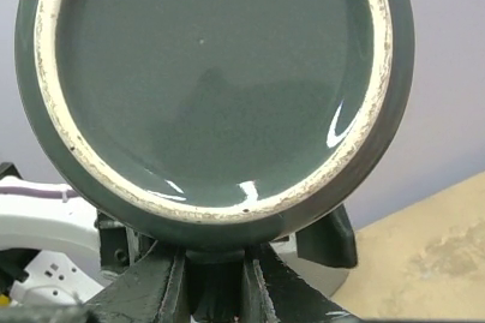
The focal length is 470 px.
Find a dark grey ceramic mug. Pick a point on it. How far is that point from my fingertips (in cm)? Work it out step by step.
Where the fingertips would meet: at (216, 228), depth ≈ 14.9 cm
Dark grey ceramic mug: at (215, 29), depth ≈ 8.9 cm
Forward = object depth − fingertip depth = 8.9 − 14.9 = -6.0 cm
Right of the fingertips ≈ 0.0 cm
Down from the fingertips ≈ -4.5 cm
Distance = √(forward² + right² + down²) = √((-6.0)² + 0.0² + (-4.5)²) = 7.5 cm
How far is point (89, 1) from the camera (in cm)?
8.9
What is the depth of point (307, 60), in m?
0.090
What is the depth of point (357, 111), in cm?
9.0
